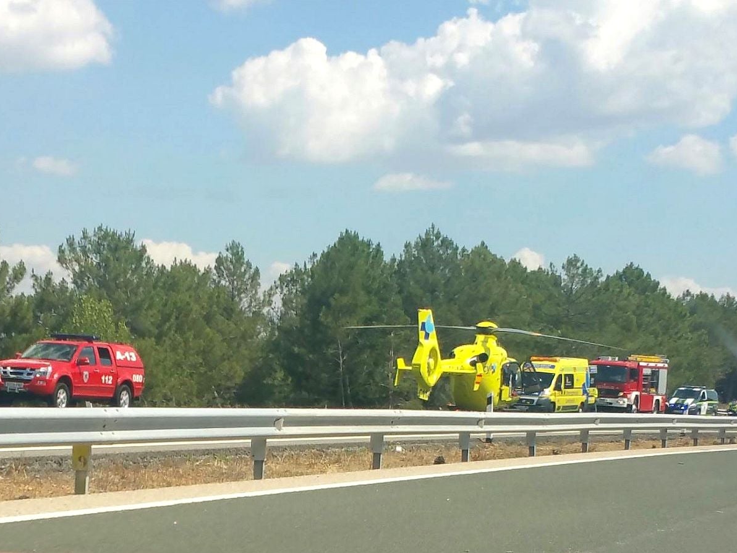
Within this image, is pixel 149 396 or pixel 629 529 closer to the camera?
pixel 629 529

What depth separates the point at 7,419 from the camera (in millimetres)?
8827

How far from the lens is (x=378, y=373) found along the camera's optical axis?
65.5 meters

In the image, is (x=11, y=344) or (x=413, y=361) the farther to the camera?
(x=11, y=344)

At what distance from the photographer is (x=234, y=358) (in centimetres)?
7302

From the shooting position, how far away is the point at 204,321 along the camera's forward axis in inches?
2979

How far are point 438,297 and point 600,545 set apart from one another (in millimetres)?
61441

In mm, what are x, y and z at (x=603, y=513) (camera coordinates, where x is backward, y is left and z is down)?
(-10264, -2198, 2217)

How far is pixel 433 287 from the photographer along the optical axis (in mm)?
70095

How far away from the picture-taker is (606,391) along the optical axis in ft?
171

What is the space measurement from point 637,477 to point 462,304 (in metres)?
54.8

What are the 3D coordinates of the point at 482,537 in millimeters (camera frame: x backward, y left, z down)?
(-8394, -876, 2007)

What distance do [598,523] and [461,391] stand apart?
81.3ft

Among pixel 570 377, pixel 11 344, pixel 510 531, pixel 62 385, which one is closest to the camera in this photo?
pixel 510 531

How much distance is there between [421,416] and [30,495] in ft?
20.9

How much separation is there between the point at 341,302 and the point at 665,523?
52374 mm

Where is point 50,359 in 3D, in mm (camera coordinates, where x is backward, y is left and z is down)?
(-24753, 7261, 1899)

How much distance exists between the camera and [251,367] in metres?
72.6

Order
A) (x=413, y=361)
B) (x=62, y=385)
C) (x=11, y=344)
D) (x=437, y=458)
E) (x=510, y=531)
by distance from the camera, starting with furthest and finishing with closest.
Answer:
1. (x=11, y=344)
2. (x=413, y=361)
3. (x=62, y=385)
4. (x=437, y=458)
5. (x=510, y=531)

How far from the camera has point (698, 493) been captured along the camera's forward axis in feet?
41.4

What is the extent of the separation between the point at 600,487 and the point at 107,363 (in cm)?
1620

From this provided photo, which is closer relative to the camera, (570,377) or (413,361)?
(413,361)

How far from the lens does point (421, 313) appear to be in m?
35.0
